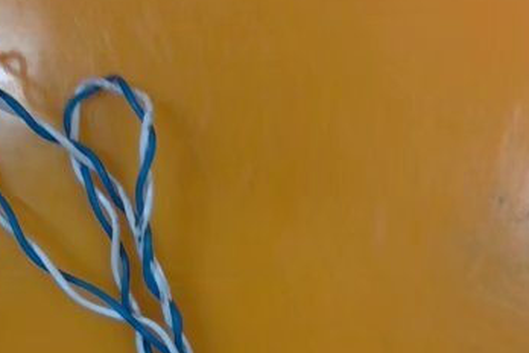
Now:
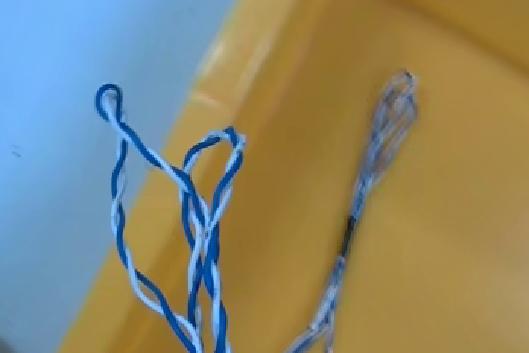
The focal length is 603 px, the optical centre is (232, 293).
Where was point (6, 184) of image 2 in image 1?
out of view
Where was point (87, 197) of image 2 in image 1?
out of view
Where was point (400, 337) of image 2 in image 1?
out of view
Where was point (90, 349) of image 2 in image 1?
out of view
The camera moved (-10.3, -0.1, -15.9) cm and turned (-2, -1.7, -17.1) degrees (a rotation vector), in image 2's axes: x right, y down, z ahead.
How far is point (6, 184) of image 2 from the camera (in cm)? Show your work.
Same point in image 1: out of view, so can't triangulate
Estimated depth ≈ 27.2 cm
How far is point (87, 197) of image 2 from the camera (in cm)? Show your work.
Same point in image 1: out of view, so can't triangulate
Estimated depth ≈ 26.9 cm
